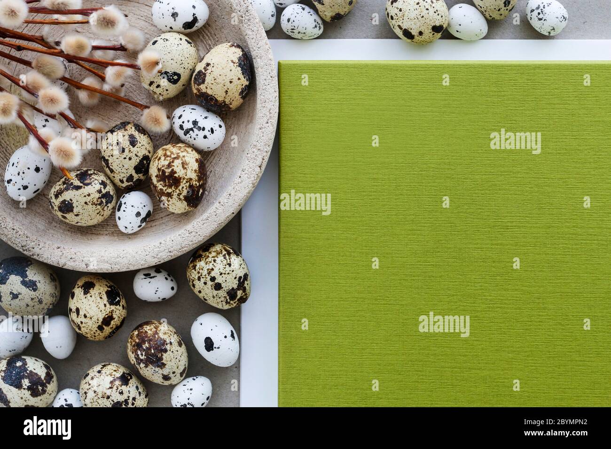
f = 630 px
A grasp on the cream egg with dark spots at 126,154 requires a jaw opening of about 0.024 m.
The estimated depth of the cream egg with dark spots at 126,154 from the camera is 0.285 m.
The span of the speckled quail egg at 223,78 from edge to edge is 0.026 m.
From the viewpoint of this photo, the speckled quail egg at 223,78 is 0.282 m away.
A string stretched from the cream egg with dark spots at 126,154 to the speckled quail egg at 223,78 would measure 0.056 m.
